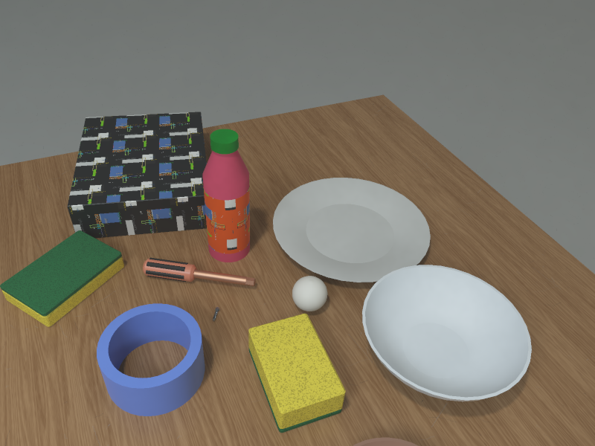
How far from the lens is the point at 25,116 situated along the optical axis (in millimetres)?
2544

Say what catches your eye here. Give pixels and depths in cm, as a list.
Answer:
- plate [350,229]: 70.4 cm
- bowl [446,333]: 58.2 cm

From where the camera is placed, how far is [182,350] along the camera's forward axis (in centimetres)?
55.2

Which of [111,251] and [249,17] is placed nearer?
[111,251]

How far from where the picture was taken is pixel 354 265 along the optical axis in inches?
25.57

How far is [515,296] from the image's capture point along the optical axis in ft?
2.08

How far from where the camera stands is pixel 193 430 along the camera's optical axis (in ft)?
1.60

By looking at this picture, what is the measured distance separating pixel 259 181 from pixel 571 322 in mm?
447

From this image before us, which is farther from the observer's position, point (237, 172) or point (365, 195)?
point (365, 195)

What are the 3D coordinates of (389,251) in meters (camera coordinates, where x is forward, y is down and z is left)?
(0.675, 0.037, -0.118)

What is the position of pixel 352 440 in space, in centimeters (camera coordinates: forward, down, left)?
(48.8, 20.1, -5.1)

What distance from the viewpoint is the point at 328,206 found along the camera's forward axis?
738mm

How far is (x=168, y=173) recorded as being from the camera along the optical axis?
27.18 inches

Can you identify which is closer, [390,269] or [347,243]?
[390,269]

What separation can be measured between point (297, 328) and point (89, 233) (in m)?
0.31

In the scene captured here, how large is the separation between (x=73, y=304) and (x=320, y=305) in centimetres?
27.2

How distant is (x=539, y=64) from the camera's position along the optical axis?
3324 mm

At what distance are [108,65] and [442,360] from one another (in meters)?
2.92
